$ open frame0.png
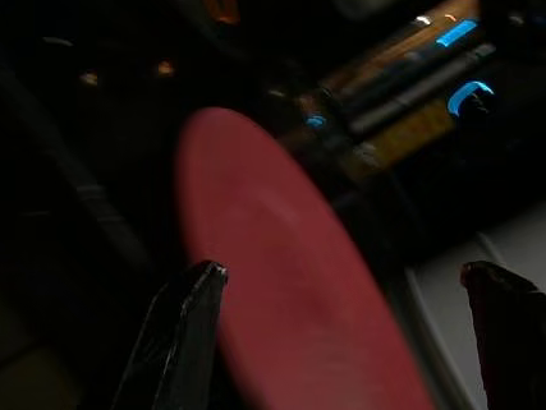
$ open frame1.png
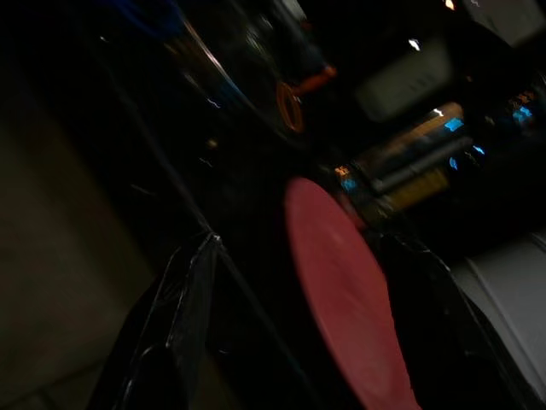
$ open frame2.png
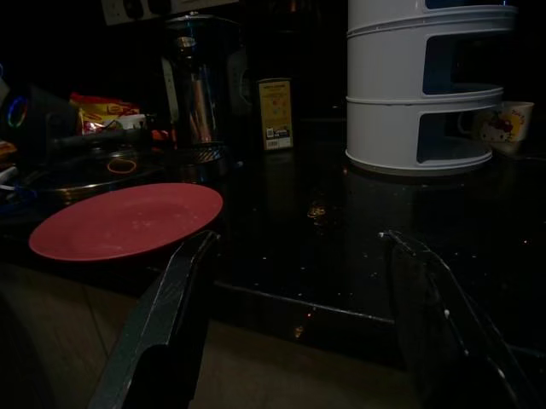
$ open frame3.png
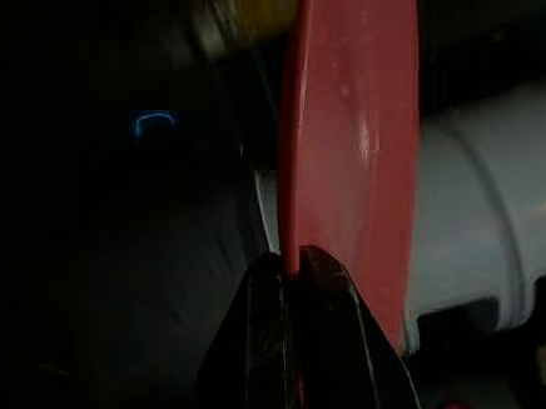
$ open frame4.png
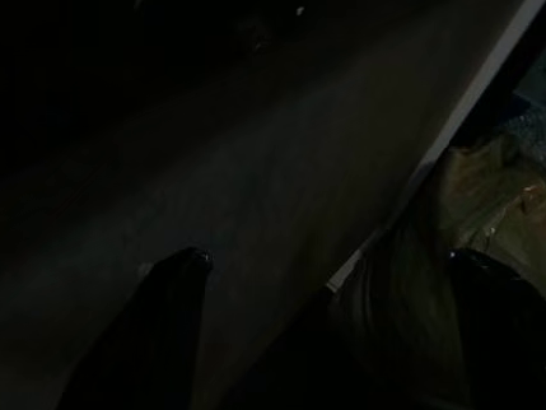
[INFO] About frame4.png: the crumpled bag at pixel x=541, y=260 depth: 71 cm
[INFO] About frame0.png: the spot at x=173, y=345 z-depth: 8 cm
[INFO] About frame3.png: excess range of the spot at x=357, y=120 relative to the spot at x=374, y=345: 12 cm
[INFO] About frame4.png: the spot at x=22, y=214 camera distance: 14 cm
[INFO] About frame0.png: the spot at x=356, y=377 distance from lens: 23 cm
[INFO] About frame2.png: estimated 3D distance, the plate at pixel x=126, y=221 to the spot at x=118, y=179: 18 cm
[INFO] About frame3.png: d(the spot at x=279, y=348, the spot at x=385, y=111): 16 cm
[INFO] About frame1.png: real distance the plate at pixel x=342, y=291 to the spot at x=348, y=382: 8 cm
